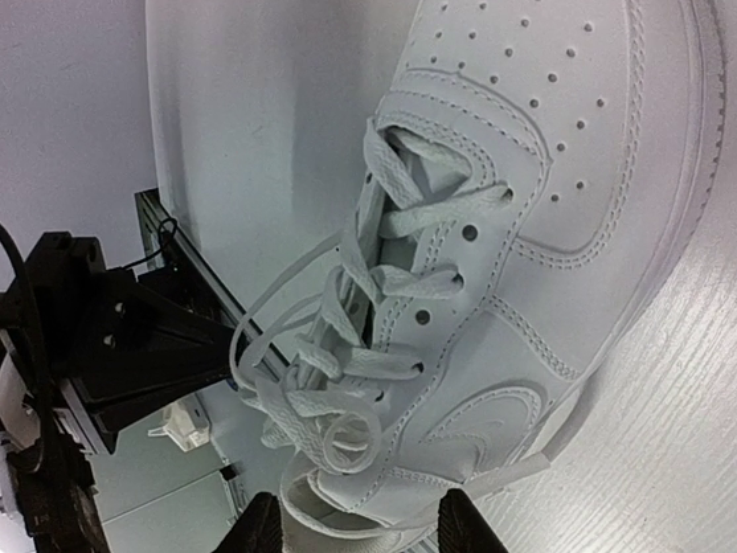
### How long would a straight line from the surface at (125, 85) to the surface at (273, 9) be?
Somewhere around 15.8 in.

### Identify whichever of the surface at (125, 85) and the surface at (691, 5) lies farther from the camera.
The surface at (125, 85), it's more distant.

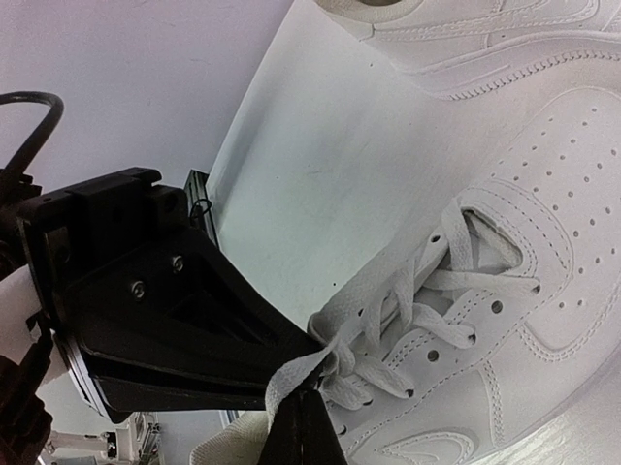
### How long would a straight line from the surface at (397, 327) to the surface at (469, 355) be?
Somewhere around 1.0 in.

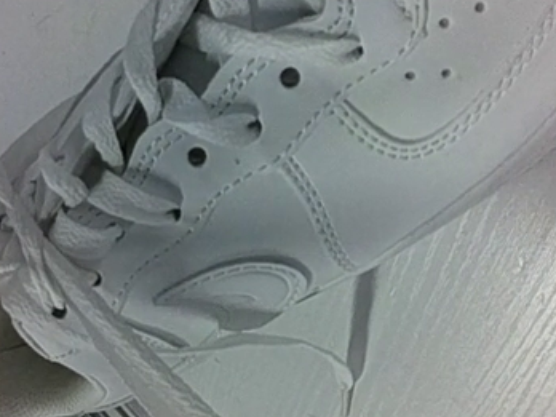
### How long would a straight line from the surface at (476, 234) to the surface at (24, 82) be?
Somewhere around 12.5 in.

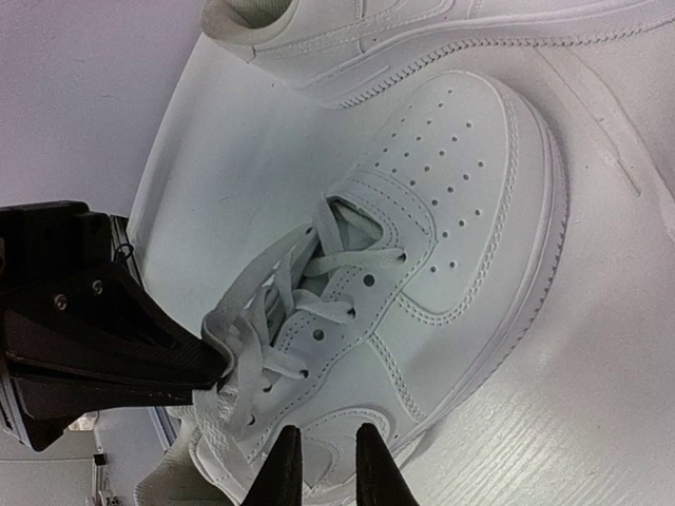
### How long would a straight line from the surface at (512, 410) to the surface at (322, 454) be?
Somewhere around 3.5 in.

